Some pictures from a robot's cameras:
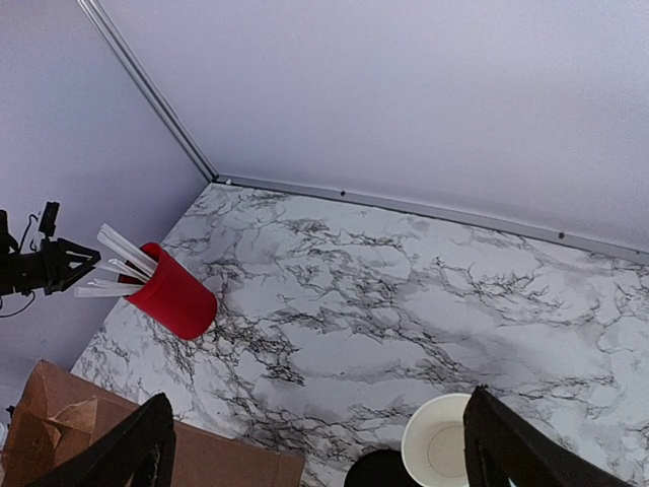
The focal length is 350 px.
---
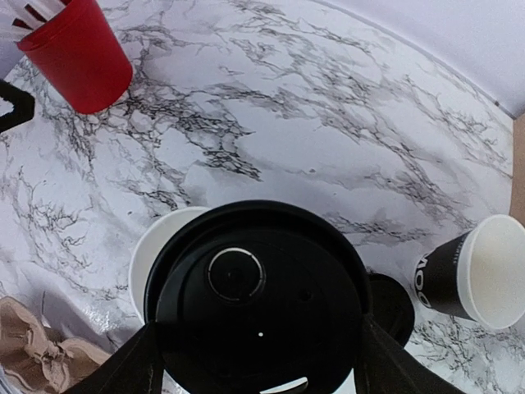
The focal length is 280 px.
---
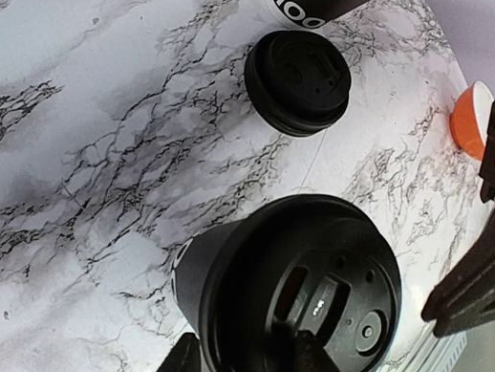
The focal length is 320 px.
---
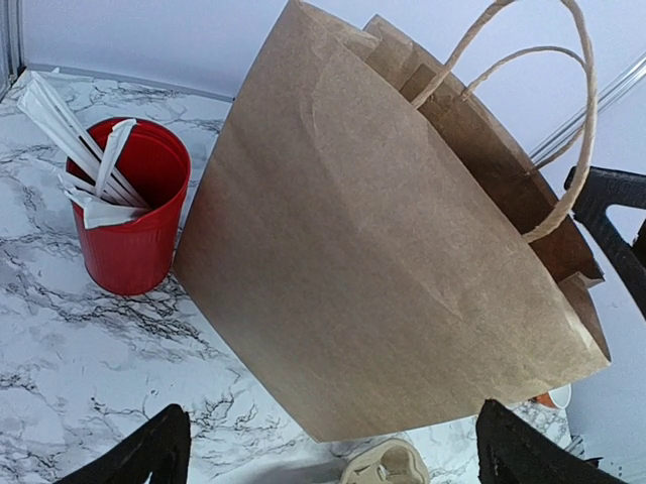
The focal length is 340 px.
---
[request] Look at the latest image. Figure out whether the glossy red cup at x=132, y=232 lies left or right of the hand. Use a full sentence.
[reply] The glossy red cup at x=132, y=232 lies to the gripper's left.
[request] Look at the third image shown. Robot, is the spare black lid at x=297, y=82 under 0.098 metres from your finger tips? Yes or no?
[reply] No
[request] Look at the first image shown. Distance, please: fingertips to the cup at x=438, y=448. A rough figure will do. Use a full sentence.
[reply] From the fingertips, the distance to the cup at x=438, y=448 comes to 0.30 metres.
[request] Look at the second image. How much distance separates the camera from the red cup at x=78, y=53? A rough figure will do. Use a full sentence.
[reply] From the lens, the red cup at x=78, y=53 is about 0.24 metres away.
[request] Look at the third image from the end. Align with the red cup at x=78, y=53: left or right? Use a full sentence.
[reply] Aligning the TCP with the red cup at x=78, y=53 requires a shift to the left.
